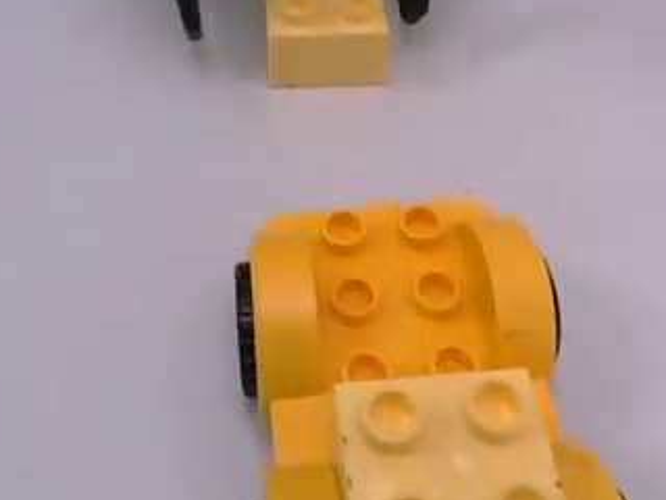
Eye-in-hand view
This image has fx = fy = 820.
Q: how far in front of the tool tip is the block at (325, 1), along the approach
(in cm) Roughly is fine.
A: 15 cm.
